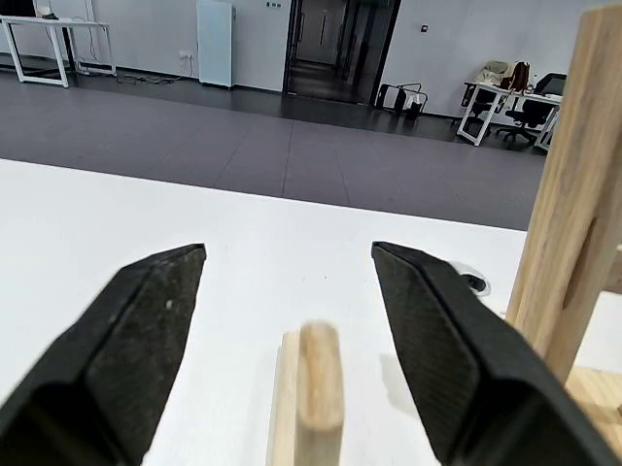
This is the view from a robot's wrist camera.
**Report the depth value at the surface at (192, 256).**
approx. 89 millimeters

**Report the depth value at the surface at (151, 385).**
approx. 67 millimeters

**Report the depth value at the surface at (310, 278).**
approx. 333 millimeters

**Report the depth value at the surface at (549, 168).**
approx. 148 millimeters

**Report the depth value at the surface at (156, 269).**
approx. 69 millimeters

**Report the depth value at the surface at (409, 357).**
approx. 75 millimeters

